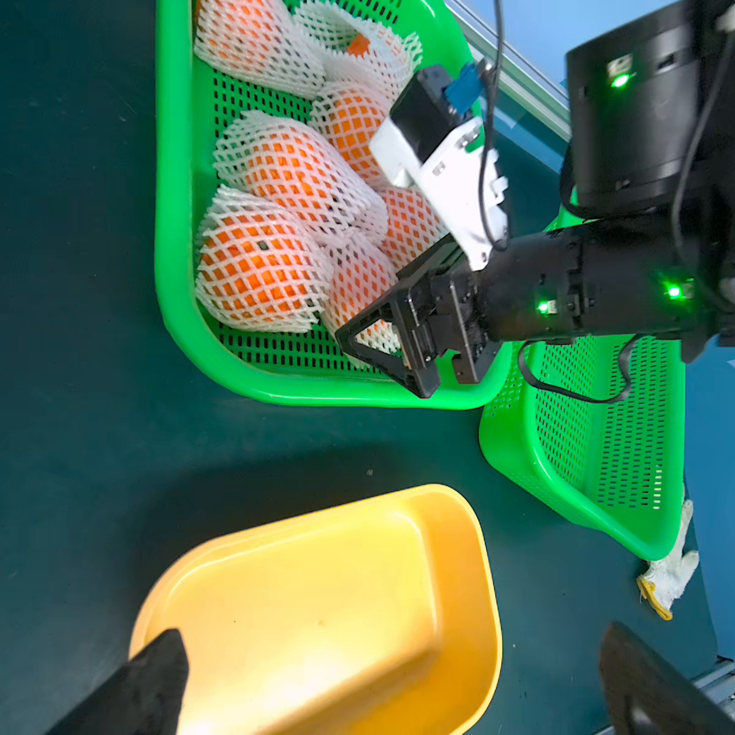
What distance is the yellow tray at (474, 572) from the robot's fingertips in millimetres? Reply in plain English.
Answer:
It's 263 millimetres.
To aim at the oranges, where should the TCP go, across and up or down in millimetres? Reply in plain English.
Answer:
You'd go 86 millimetres left and 42 millimetres up.
How far is the oranges in front of your fingers, counting only the gripper's forward direction in millimetres? Reply in plain English.
Answer:
193 millimetres along the approach axis.
